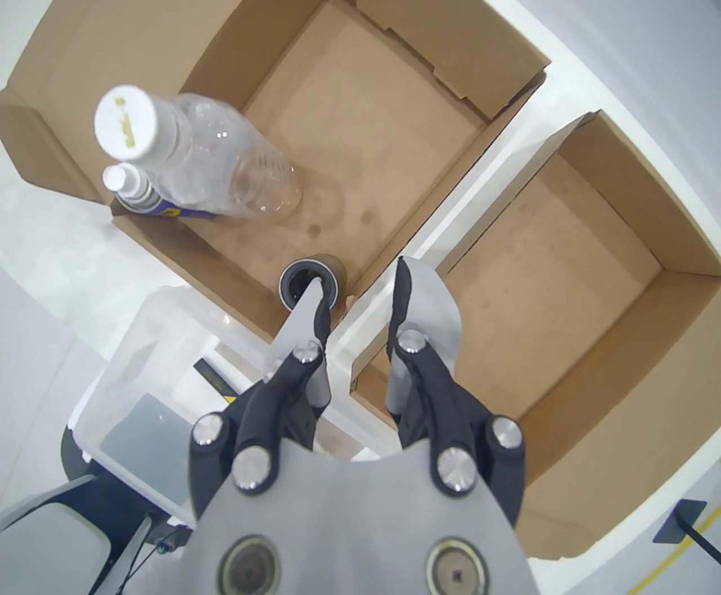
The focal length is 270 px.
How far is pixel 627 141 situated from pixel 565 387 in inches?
9.95

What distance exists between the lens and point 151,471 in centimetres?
25.4

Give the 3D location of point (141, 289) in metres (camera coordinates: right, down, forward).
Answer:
(-0.254, 0.004, 0.302)

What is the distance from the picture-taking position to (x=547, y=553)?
11.94 inches

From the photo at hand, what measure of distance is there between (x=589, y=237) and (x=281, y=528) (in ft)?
1.179

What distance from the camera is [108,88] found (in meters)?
0.219

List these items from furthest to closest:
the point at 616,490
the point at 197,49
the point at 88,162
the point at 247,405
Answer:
the point at 616,490 → the point at 88,162 → the point at 197,49 → the point at 247,405

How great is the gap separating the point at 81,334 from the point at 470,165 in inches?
18.69

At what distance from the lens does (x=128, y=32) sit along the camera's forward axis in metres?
0.216

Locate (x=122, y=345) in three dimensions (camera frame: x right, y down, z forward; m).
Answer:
(-0.194, 0.048, 0.209)

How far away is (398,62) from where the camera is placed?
25.1cm

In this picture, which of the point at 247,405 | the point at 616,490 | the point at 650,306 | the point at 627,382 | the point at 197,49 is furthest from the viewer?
the point at 616,490

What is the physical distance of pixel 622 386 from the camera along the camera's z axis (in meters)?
0.250

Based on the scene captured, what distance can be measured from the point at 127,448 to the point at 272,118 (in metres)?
0.365

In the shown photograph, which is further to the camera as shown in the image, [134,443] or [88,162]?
[134,443]

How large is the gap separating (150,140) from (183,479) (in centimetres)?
32.8

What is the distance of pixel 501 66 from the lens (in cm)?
20.7

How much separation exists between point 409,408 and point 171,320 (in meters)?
0.256

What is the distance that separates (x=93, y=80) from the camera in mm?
224

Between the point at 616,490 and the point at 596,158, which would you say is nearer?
the point at 596,158

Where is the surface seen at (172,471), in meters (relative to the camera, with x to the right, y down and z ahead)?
(-0.198, 0.195, 0.268)

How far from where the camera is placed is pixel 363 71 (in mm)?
254

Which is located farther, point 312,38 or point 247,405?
point 312,38
